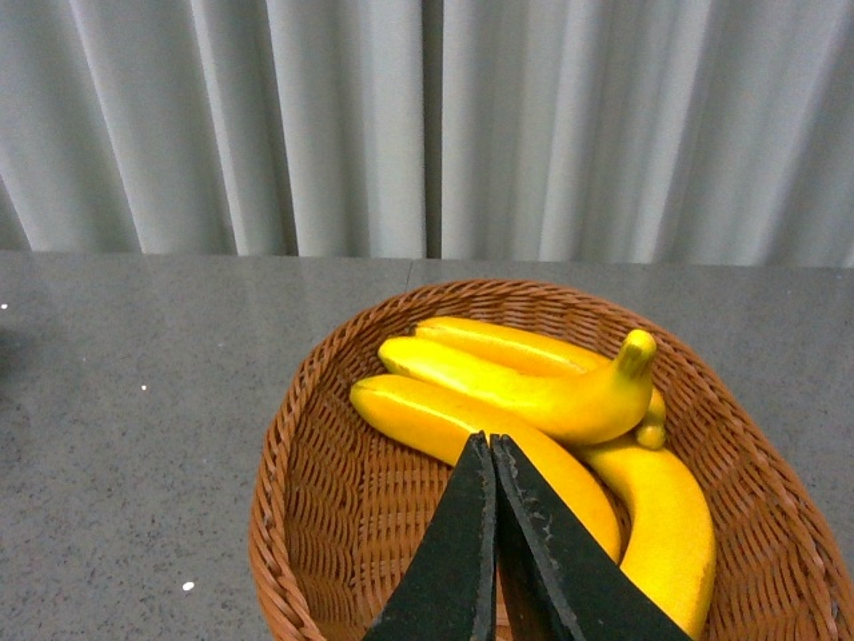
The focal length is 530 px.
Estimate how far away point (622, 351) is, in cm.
26.7
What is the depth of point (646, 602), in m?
0.059
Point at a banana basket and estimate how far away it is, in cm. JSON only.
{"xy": [344, 500], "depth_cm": 30.3}
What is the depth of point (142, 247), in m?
0.661
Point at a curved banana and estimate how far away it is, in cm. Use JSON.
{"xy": [669, 560], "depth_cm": 23.5}
